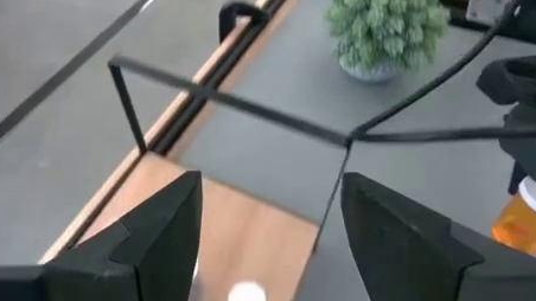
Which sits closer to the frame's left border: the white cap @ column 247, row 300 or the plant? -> the white cap
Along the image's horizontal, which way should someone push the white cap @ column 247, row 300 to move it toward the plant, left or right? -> right
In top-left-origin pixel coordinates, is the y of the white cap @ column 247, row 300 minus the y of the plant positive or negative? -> positive
